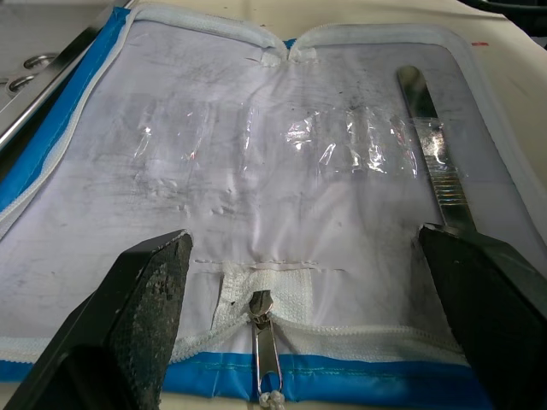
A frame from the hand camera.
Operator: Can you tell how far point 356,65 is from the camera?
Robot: 0.161 m
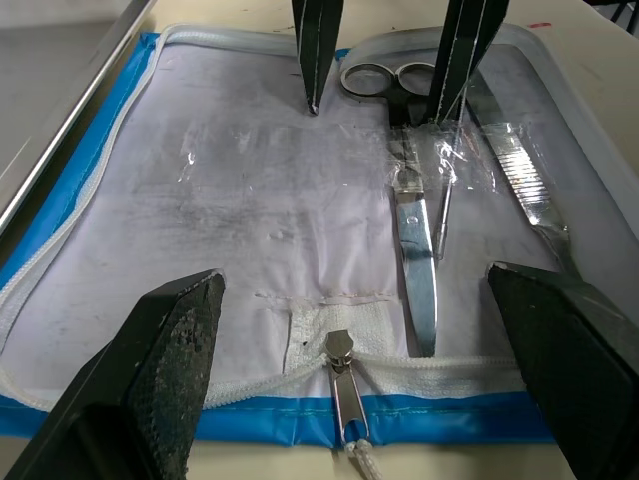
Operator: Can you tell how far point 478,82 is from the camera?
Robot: 0.156 m
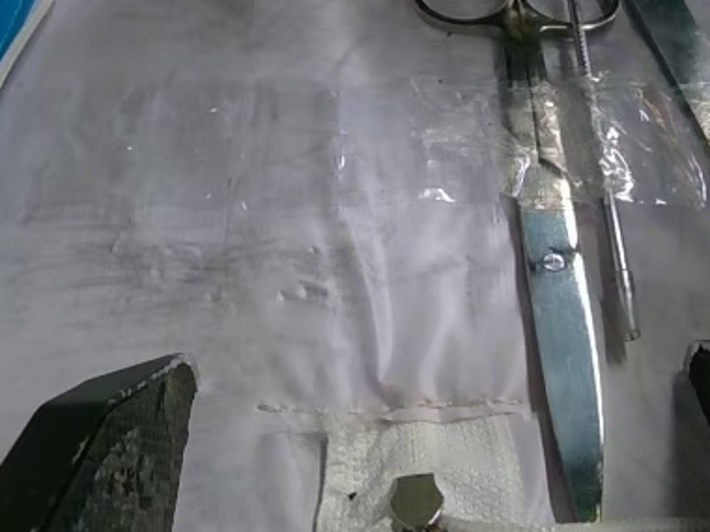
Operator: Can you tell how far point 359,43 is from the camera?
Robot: 0.158 m
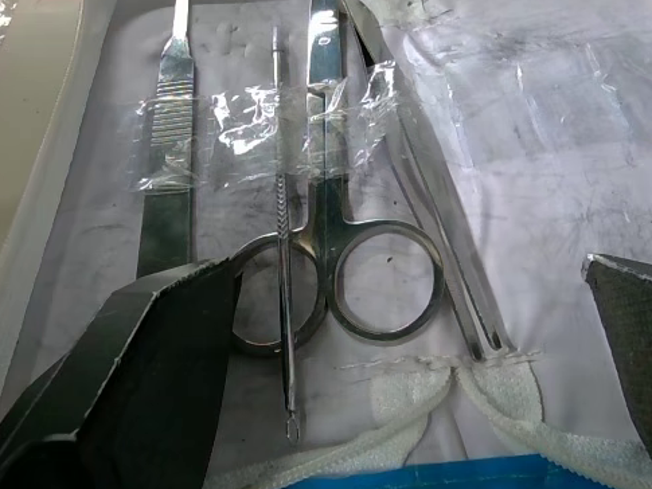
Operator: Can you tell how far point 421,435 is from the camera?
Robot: 0.087 m
